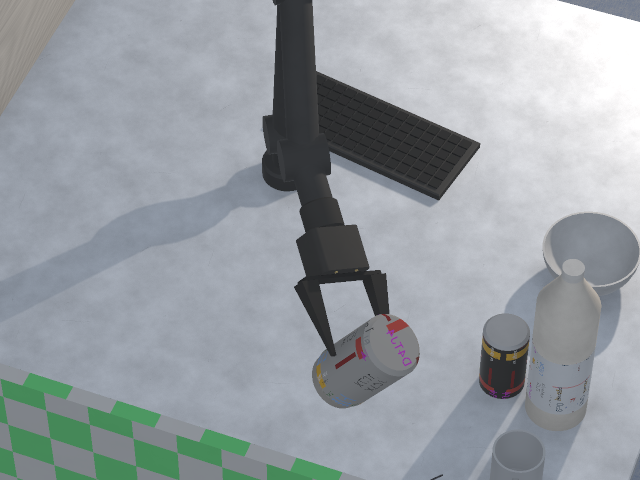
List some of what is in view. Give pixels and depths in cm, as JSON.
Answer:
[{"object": "can", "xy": [504, 356], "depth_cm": 332.9}, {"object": "bowl", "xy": [595, 248], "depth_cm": 357.8}]

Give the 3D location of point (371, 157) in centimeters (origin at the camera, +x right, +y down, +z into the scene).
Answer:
(8.0, -12.8, 368.9)

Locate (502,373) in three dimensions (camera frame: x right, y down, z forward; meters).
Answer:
(0.257, 0.188, 3.360)

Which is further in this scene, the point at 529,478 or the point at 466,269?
the point at 466,269

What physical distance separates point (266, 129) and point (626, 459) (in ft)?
2.432

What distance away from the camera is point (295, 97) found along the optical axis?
3.267 meters

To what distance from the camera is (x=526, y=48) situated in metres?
3.867

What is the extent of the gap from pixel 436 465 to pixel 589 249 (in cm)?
45.6

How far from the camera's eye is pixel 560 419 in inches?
132.01

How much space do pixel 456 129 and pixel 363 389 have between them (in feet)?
2.292

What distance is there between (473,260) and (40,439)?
96.5 centimetres

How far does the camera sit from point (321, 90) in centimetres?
378.2

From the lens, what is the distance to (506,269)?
11.700ft

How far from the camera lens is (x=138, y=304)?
11.556 feet

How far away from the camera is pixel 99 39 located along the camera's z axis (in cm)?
387.9

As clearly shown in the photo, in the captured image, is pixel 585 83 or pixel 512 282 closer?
pixel 512 282

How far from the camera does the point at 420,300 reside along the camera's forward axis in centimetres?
352.8
